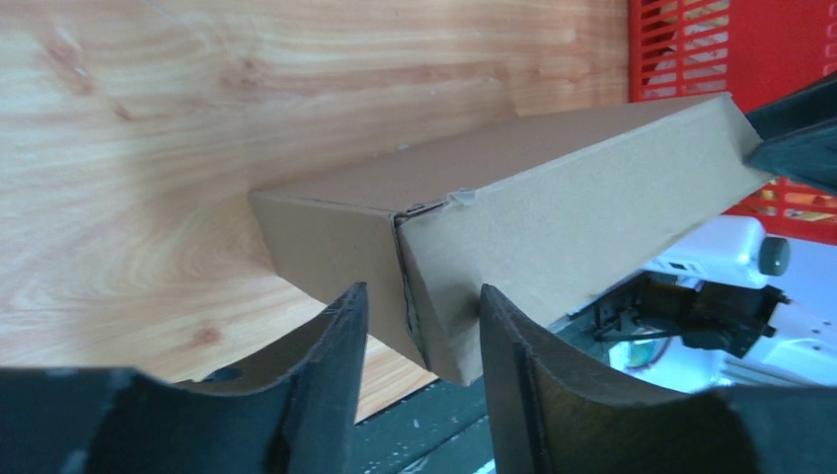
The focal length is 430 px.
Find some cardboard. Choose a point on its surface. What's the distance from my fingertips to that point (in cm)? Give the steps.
Where the fingertips would meet: at (422, 291), depth ≈ 14.9 cm
Cardboard: at (530, 206), depth ≈ 17.1 cm
Ahead = object depth − fingertip depth = 17.1 − 14.9 = 2.2 cm
Right of the fingertips ≈ 4.3 cm
Down from the fingertips ≈ -3.1 cm
Total distance = √(ahead² + right² + down²) = √(2.2² + 4.3² + (-3.1)²) = 5.7 cm
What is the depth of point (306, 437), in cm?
7.3
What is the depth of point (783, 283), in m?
0.698
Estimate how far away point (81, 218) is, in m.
0.231
